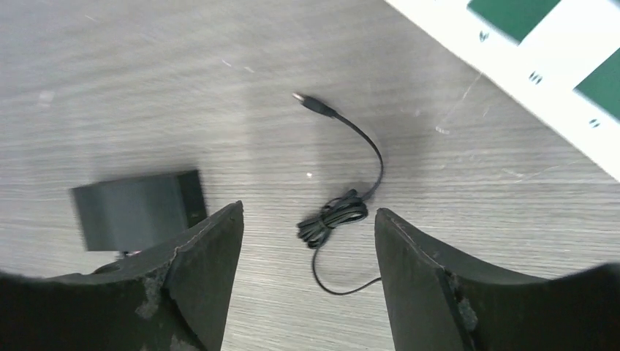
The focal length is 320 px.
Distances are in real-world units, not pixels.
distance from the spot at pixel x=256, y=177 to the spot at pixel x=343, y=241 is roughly 8.5 cm
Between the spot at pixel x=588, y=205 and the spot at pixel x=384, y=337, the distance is 15.8 cm.
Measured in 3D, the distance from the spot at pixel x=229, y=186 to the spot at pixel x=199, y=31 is 12.6 cm.
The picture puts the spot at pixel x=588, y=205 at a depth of 17.5 cm.
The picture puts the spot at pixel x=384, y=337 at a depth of 23.6 cm.
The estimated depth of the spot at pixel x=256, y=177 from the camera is 25.4 cm.
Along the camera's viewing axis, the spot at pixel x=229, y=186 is 26.6 cm out.
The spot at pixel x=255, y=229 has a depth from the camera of 26.4 cm.
